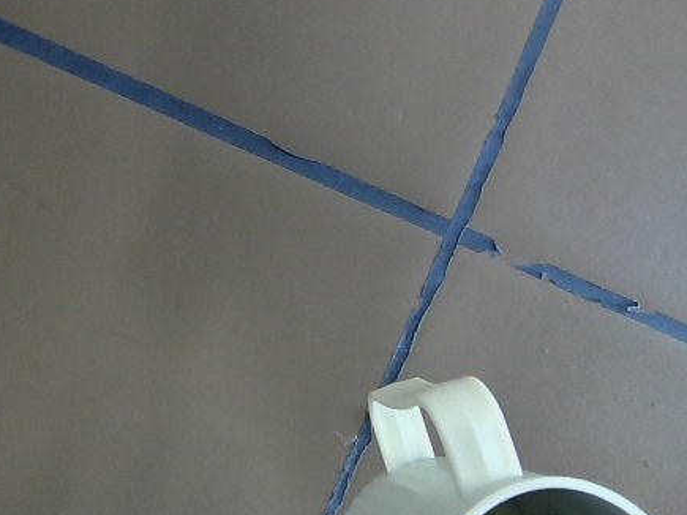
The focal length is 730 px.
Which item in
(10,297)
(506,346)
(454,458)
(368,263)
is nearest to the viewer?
(454,458)

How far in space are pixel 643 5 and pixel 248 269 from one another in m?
0.255

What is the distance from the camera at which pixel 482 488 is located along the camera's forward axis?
0.192 meters

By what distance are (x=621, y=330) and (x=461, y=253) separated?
11.3 cm

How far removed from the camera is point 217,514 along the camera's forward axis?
1.285 feet

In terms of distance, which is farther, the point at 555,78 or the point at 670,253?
the point at 670,253

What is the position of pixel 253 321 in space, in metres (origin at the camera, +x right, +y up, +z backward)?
(-0.047, -0.033, -0.380)

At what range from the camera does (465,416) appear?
20.0 centimetres

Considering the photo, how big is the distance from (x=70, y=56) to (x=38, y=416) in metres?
0.176

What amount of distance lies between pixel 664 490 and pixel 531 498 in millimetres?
278

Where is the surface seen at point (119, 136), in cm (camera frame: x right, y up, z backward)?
(-10.7, 5.8, -35.2)

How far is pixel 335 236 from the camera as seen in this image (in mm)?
383

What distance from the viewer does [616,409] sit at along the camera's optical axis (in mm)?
441

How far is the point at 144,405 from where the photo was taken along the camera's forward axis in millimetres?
374

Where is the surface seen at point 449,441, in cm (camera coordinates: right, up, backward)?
(2.9, -5.0, -19.8)

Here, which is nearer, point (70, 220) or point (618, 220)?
point (70, 220)

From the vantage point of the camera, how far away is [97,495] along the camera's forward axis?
0.375 m

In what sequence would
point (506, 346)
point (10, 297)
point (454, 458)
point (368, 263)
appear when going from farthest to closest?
point (506, 346) → point (368, 263) → point (10, 297) → point (454, 458)

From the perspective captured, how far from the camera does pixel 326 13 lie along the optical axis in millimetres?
365

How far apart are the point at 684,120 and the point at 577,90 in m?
0.070

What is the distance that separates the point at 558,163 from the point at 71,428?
0.960 feet

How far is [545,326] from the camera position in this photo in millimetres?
420
